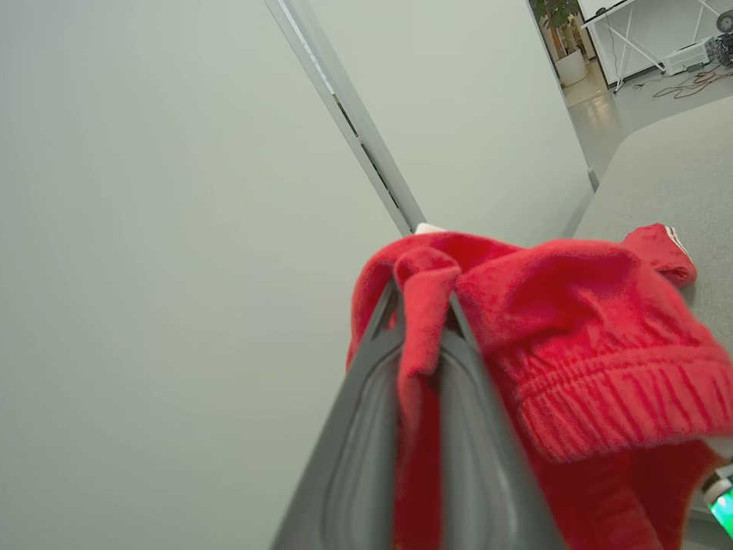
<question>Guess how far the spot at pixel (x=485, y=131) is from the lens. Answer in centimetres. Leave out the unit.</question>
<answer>95.7</answer>
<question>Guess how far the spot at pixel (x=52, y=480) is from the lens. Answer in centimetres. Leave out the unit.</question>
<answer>41.4</answer>
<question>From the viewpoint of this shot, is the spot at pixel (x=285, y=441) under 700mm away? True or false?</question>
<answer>true</answer>
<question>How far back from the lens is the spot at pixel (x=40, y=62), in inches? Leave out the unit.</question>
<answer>16.1</answer>
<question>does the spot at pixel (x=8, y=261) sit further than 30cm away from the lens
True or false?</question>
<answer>true</answer>
